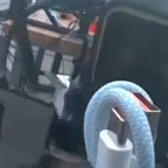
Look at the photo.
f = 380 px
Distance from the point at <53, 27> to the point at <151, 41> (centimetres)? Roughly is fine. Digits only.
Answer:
172
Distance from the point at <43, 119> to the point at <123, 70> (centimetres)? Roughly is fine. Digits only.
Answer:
5
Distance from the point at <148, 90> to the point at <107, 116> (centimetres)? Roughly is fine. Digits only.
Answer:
9
